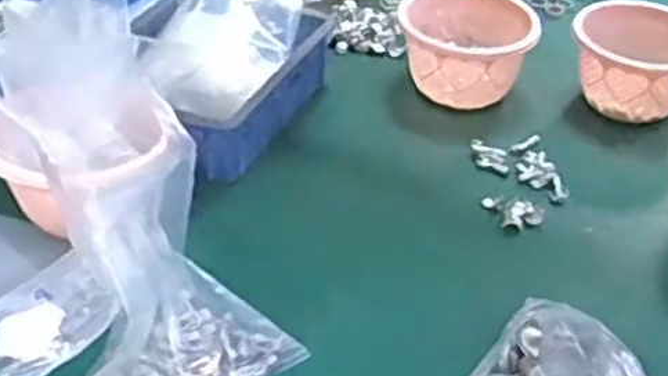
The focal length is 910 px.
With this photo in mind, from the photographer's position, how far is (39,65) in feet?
2.50

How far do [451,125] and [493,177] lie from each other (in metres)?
0.11

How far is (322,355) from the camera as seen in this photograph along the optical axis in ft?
2.28

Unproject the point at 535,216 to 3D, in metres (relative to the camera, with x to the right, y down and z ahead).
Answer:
(0.194, 0.027, 0.856)

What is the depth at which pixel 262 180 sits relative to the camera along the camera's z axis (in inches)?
34.66

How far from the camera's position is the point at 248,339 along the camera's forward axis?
694 mm

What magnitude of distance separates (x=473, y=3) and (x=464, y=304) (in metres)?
0.41

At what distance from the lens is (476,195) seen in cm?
88.1

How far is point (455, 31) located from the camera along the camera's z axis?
1.12 meters

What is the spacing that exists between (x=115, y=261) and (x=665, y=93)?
65.3 centimetres

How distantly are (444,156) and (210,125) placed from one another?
24.2cm

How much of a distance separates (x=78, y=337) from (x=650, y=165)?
0.63 meters

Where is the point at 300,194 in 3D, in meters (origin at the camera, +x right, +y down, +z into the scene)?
(-0.030, 0.007, 0.874)

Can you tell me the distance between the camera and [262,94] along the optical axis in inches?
36.92

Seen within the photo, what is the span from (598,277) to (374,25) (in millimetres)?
472

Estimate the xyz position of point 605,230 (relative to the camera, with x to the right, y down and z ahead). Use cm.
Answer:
(25.9, 4.0, 84.3)

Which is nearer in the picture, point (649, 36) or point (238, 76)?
point (238, 76)

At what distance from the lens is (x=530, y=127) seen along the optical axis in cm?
98.8

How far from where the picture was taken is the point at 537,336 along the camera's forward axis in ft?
2.15
